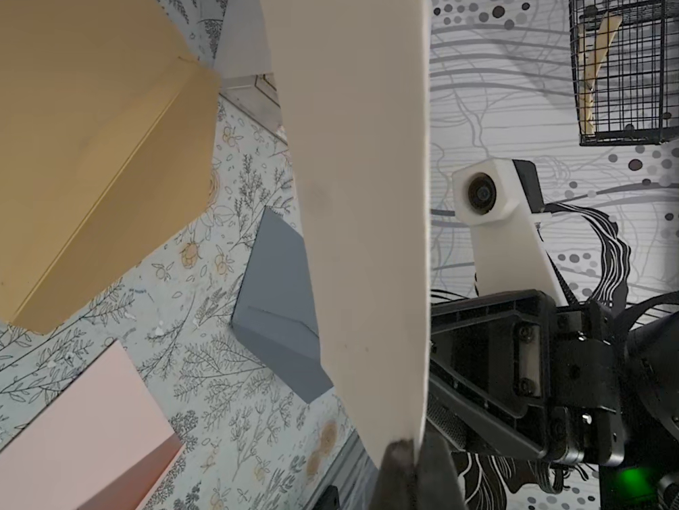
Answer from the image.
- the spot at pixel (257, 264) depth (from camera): 47 cm.
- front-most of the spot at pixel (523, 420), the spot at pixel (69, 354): The spot at pixel (523, 420).
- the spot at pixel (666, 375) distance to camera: 22 cm.
